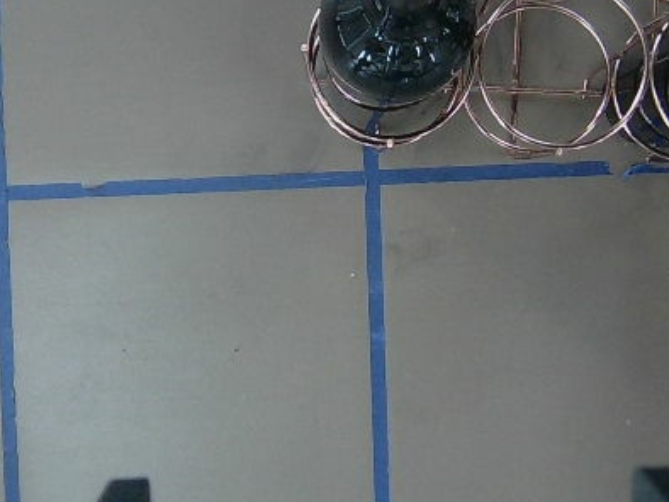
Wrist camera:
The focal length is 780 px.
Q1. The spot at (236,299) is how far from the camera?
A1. Roughly 51.8 centimetres.

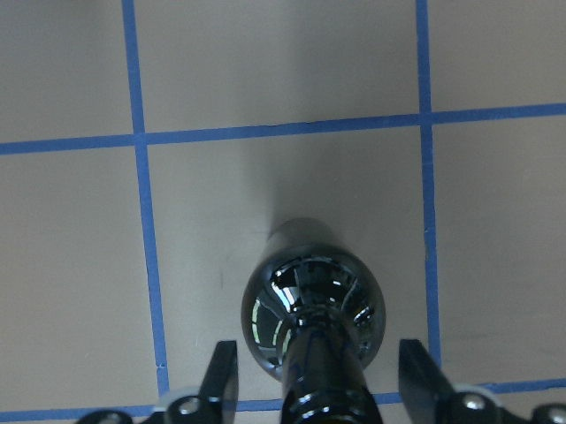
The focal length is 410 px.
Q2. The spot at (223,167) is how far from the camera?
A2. Roughly 34.8 centimetres.

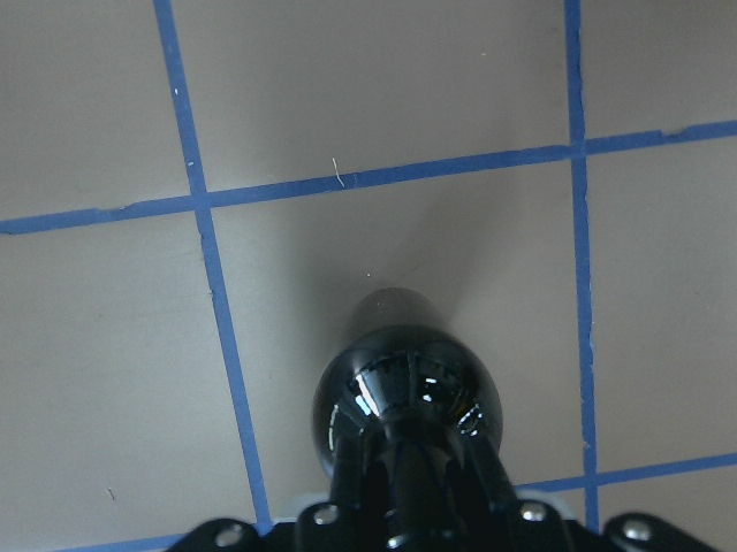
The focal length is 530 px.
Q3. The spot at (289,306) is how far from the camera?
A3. Roughly 35.5 centimetres.

